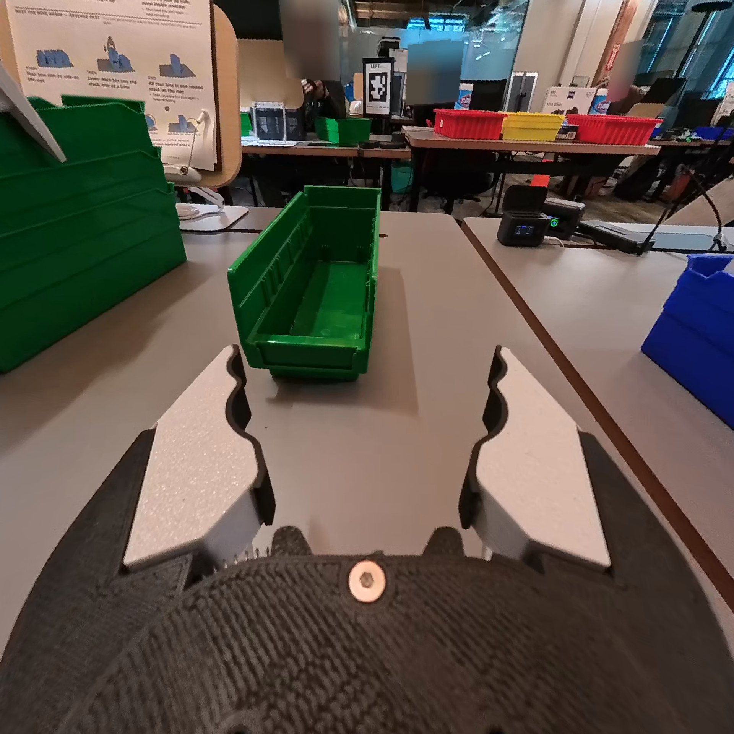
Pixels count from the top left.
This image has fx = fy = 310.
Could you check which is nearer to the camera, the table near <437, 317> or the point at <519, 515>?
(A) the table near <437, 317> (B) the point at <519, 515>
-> B
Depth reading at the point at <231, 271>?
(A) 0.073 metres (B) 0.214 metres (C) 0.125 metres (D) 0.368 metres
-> B
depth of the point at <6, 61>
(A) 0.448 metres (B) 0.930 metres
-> A
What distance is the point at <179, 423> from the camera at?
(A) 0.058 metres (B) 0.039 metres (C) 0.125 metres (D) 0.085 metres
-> D
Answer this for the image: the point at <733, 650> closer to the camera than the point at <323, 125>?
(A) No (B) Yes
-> B
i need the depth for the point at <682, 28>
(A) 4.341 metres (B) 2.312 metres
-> A
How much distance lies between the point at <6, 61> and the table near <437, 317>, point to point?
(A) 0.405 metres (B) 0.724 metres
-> B
